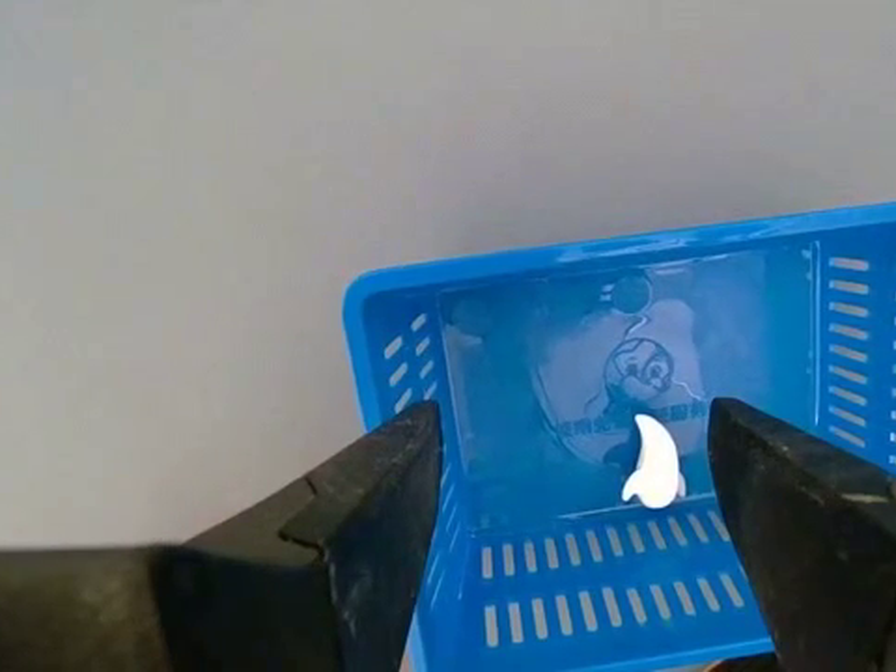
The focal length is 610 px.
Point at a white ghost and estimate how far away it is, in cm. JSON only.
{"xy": [650, 463], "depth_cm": 19.9}
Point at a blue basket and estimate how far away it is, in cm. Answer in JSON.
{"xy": [895, 320], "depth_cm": 16.9}
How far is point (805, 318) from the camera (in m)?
0.20
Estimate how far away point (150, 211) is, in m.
0.17
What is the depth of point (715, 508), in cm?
20.6
